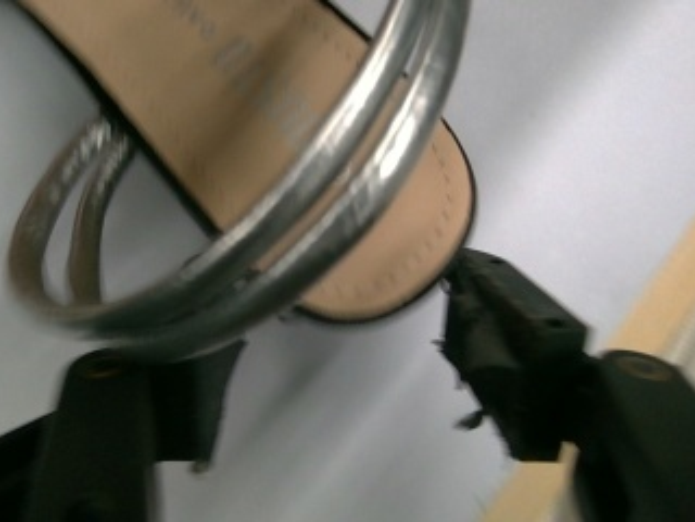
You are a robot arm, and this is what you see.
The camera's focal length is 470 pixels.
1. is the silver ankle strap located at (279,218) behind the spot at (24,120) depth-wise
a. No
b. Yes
a.
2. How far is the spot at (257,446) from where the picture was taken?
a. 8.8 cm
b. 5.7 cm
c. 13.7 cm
c.
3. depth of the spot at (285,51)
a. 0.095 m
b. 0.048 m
a.
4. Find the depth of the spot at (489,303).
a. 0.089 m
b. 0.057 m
a.
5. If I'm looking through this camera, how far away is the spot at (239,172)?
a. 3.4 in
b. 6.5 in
a.
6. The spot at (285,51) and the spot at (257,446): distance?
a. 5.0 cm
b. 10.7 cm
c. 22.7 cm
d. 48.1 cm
b.
